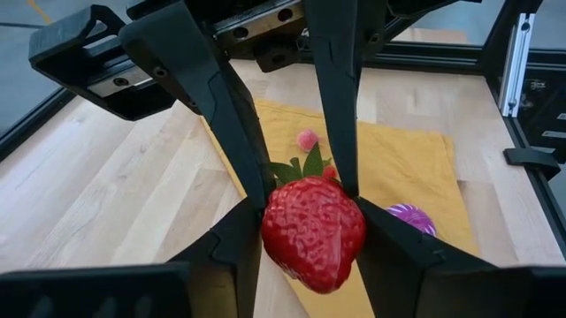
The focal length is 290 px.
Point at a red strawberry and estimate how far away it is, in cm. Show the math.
Position in the image: (313, 225)
Opposite edges: (274, 191), (350, 266)
Apparent span = √((350 − 274)² + (266 − 191)²) = 107 px
Physical span ≈ 3.1 cm
Distance = focal length × physical span / apparent span = 290 × 3.1 / 107 = 8.4 cm
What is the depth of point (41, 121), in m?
0.470
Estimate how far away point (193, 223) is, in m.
0.335
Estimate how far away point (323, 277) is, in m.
0.075
